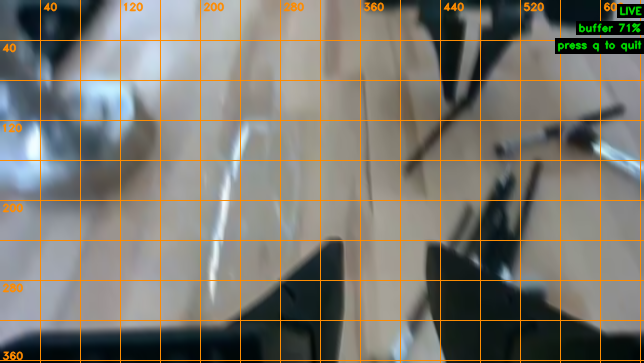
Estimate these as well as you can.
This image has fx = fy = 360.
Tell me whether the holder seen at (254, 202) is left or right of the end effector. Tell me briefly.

Left!

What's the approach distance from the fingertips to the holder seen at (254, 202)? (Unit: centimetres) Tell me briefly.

It's 17.2 centimetres.

